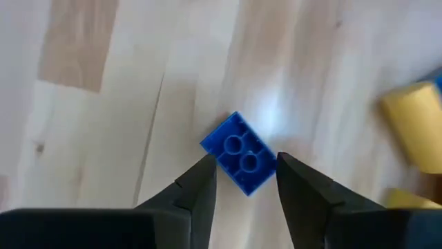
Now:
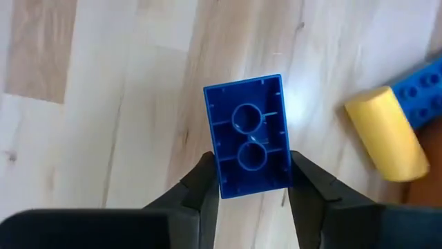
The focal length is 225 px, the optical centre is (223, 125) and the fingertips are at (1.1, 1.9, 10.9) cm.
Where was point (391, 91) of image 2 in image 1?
[433, 86]
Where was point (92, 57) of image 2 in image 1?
[132, 48]
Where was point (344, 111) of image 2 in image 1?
[381, 106]
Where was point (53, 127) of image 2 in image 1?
[86, 117]
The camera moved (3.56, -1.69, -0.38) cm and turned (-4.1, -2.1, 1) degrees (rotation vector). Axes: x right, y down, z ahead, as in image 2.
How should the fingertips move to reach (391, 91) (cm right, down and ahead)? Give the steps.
Match in image 1: (433, 86)
Lens distortion: small
Without the rotation = (433, 86) rotated by (4.1, 2.1, -1) degrees = (452, 63)
Disparity in x = 452 - 391 = 61 px
Pixels from centre = 452 - 223 = 229 px
Depth = (focal length * move right - pixels from centre * move ahead) / disparity = (225 * 3.56 - 229 * (-0.38)) / 61 = (801 - (-87.02)) / 61 = 888.02 / 61 = 14.6 cm
Right of the camera: about 11.1 cm
Down from the camera: about -2.2 cm
Offset = (right, down, depth) - fingertips = (11.1, -2.2, 14.6) - (1.1, 1.9, 10.9) = (10.0, -4.1, 3.7) cm
Between the fingers? no
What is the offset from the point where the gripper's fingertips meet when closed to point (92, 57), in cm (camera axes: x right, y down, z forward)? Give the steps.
Match in image 1: (132, 48)
Lens distortion: small
Without the rotation = (132, 48) rotated by (4.1, 2.1, -1) degrees = (138, 32)
Disparity in x = 138 - 92 = 46 px
Pixels from centre = 138 - 223 = -85 px
Depth = (focal length * move right - pixels from centre * move ahead) / disparity = (225 * 3.56 - (-85) * (-0.38)) / 46 = (801 - 32.3) / 46 = 768.7 / 46 = 16.7 cm
Right of the camera = (x - centre x) * depth / focal length = (92 - 223) * 16.7 / 225 = -9.7 cm
Down from the camera = (y - centre y) * depth / focal length = (57 - 125) * 16.7 / 225 = -5.0 cm
Offset = (right, down, depth) - fingertips = (-9.7, -5.0, 16.7) - (1.1, 1.9, 10.9) = (-10.8, -6.9, 5.8) cm
Between the fingers? no
